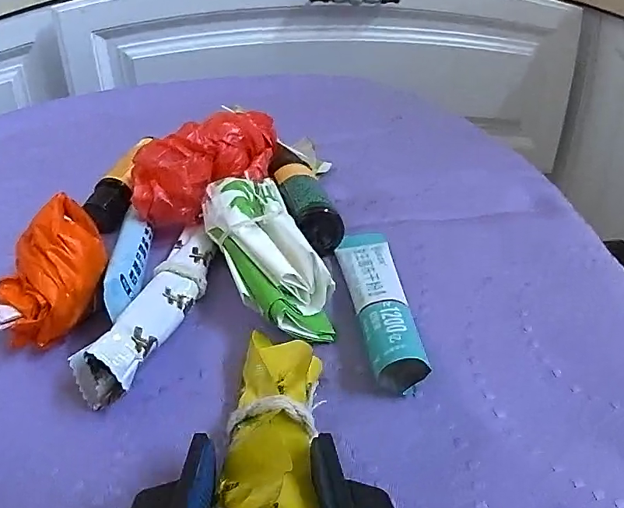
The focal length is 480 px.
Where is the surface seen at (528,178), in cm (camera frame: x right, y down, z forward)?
(13.4, -5.0, 27.4)

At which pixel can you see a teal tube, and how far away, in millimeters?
(382,303), 160 millimeters

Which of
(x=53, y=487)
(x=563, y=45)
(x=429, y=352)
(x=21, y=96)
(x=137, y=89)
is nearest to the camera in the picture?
(x=53, y=487)

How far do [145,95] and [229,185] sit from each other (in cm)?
26.3

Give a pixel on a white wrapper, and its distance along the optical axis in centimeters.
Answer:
[146, 326], 14.0 centimeters

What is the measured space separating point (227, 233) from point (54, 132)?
262mm

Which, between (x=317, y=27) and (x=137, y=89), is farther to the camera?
(x=317, y=27)

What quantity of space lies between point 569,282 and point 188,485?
0.178 metres

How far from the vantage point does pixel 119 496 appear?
0.364 ft

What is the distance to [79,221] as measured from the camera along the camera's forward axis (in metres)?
0.168

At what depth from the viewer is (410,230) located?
0.220 meters

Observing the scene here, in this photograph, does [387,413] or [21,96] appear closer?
[387,413]

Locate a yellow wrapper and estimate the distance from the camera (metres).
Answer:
[275,373], 0.131 metres

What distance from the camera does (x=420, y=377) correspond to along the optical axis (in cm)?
13.8

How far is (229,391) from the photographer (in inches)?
5.65

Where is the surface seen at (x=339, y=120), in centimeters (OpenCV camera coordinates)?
(2.1, -9.8, 34.1)

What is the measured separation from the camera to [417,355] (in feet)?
0.450

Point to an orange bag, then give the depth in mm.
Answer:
[51, 280], 148 mm

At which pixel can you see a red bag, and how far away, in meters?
(203, 160), 0.208 meters

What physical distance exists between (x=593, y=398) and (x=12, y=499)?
0.623 ft

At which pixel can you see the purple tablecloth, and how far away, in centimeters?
(534, 419), 13.4 centimeters

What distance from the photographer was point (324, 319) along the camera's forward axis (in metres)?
0.164

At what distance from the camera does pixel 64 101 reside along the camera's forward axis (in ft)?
1.348
